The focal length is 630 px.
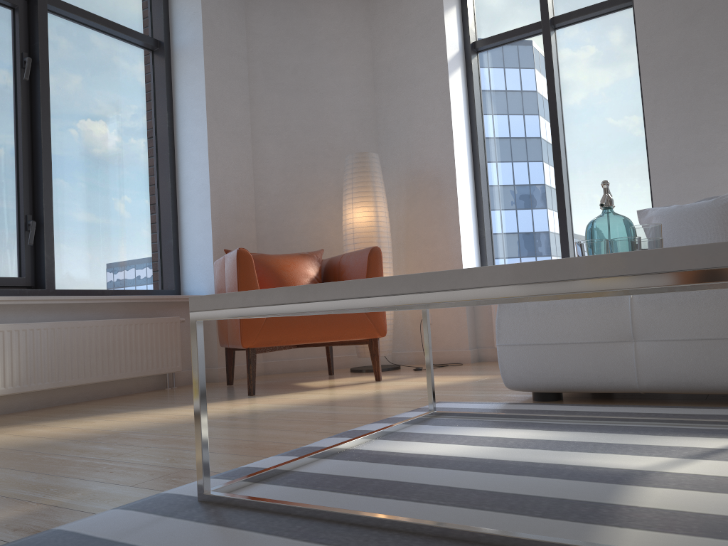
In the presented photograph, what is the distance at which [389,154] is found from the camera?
495cm

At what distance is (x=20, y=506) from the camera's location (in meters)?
1.43

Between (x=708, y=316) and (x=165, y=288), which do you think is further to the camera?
(x=165, y=288)

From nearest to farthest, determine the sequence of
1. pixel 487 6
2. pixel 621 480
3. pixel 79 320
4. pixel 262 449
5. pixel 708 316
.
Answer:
pixel 621 480 → pixel 262 449 → pixel 708 316 → pixel 79 320 → pixel 487 6

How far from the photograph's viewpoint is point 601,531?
1010 mm

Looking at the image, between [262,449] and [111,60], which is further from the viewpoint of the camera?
[111,60]

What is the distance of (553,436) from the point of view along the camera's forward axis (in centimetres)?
176

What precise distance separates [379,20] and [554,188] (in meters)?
1.92

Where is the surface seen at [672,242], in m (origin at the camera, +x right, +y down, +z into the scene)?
(1.36, -0.13, 2.77)

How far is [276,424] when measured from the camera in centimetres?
236

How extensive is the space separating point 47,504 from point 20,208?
2795mm

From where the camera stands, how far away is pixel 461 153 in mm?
4751

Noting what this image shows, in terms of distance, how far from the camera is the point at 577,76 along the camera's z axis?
464 centimetres

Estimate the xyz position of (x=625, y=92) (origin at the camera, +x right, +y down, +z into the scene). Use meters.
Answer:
(1.84, -1.27, 4.45)

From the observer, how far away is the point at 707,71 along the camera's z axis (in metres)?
3.76

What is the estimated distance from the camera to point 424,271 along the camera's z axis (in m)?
4.76

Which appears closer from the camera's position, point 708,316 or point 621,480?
point 621,480

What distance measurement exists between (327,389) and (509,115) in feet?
8.93

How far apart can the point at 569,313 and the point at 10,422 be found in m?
2.50

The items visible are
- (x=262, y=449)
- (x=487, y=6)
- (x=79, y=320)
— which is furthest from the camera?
(x=487, y=6)

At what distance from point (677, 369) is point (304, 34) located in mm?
3889

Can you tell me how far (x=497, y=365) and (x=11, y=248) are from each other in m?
3.11

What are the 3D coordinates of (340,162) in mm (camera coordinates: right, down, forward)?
(-187, -866, 4937)
